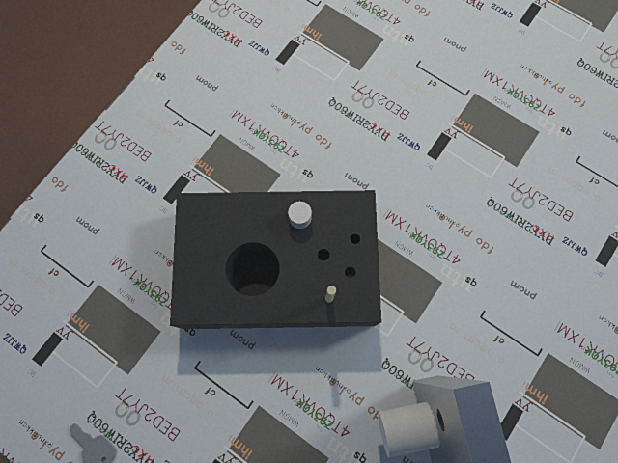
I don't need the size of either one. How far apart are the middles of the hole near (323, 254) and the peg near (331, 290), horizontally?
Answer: roughly 3.3 cm
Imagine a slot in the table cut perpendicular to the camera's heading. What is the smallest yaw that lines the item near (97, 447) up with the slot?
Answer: roughly 42°
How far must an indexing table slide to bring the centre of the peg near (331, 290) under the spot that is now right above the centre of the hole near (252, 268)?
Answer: roughly 6.1 cm
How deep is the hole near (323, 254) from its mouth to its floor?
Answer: roughly 1.1 cm
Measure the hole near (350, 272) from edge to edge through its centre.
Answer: roughly 0.8 cm
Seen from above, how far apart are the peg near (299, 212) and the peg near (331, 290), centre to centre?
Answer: roughly 6.5 cm
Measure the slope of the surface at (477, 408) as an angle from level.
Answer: roughly 0°
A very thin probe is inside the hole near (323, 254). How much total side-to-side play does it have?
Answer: roughly 0.9 cm
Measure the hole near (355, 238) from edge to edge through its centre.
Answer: roughly 0.8 cm
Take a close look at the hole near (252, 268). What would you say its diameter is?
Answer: roughly 4.1 cm
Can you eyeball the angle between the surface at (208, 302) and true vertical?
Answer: roughly 90°
